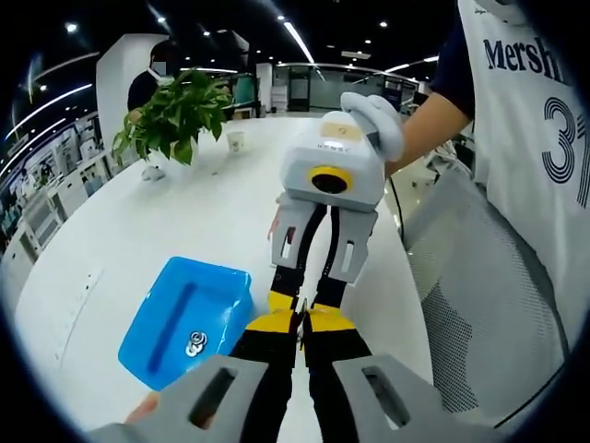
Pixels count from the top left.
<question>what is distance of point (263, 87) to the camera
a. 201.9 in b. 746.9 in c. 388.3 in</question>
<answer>a</answer>
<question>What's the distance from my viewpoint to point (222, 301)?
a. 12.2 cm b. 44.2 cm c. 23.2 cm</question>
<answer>c</answer>
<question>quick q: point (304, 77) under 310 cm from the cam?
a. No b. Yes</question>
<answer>a</answer>
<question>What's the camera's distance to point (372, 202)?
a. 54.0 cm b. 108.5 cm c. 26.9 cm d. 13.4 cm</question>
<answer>d</answer>
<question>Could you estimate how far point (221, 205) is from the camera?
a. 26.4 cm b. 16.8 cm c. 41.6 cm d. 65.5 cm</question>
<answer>c</answer>
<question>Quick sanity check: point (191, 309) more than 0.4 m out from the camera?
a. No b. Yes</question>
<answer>a</answer>
